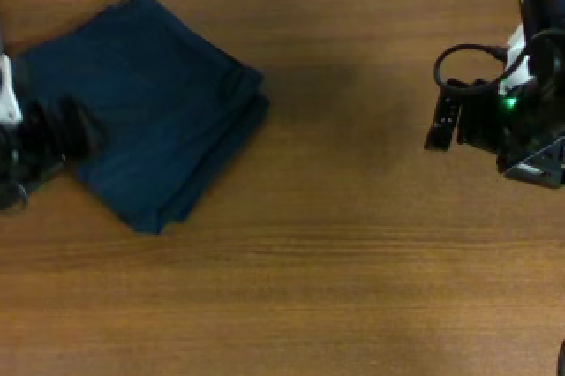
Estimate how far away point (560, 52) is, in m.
0.588
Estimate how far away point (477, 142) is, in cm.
73.7
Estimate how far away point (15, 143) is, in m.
0.744
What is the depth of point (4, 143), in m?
0.731
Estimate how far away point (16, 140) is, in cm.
74.8
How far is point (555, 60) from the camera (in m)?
0.588
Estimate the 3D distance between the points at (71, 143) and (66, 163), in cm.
2.2
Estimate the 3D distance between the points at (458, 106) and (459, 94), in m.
0.013
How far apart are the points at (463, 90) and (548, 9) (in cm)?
12.3
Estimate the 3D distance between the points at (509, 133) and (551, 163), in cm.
6.2
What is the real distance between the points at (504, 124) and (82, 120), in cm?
39.5
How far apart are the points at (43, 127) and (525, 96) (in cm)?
44.1
